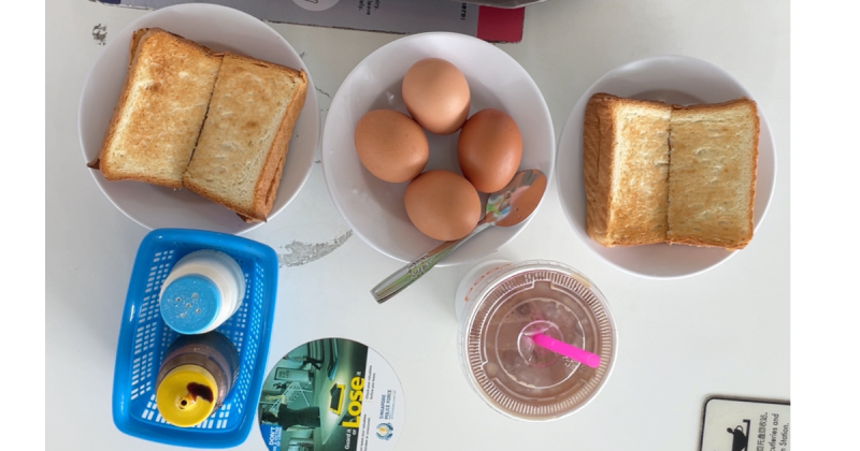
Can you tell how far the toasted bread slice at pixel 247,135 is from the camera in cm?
approx. 43.5 centimetres
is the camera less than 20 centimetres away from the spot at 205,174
no
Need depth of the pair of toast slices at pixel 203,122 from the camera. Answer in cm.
approx. 44.3 centimetres
